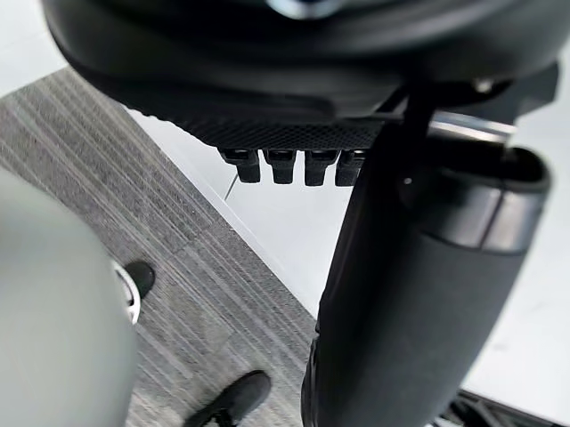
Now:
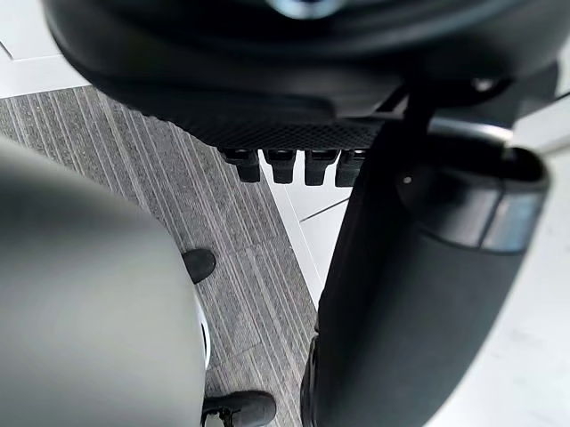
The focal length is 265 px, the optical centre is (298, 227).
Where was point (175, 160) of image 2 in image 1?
[63, 182]
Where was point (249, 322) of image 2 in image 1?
[216, 317]
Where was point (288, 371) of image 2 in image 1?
[272, 347]
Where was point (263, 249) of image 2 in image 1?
[202, 241]
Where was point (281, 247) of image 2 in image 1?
[222, 232]
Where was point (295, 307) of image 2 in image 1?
[258, 285]
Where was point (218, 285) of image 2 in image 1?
[168, 294]
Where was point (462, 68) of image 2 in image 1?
on the gripper
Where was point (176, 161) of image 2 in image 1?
[65, 182]
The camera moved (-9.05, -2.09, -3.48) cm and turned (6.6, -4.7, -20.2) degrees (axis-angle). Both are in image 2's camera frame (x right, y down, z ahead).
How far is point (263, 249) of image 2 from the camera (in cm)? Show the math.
Same point in image 1: (202, 241)
Lens distortion: small
Corrected for the turn = (202, 241) rotated by (-6.6, 4.7, 20.2) degrees = (221, 241)
Parallax in x = 221 - 263 = -42 px
Pixels from centre = 221 - 298 = -77 px
Depth = (focal length * move right - pixels from centre * move ahead) / parallax = (265 * (-9.05) - (-77) * (-3.48)) / (-42) = (-2398.25 - 267.96) / (-42) = -2666.21 / (-42) = 63.5 cm
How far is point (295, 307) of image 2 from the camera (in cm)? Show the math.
Same point in image 1: (258, 285)
Lens distortion: small
Corrected for the turn = (258, 285) rotated by (-6.6, 4.7, 20.2) degrees = (256, 302)
Parallax in x = 256 - 295 = -39 px
Pixels from centre = 256 - 298 = -42 px
Depth = (focal length * move right - pixels from centre * move ahead) / parallax = (265 * (-9.05) - (-42) * (-3.48)) / (-39) = (-2398.25 - 146.16) / (-39) = -2544.41 / (-39) = 65.2 cm
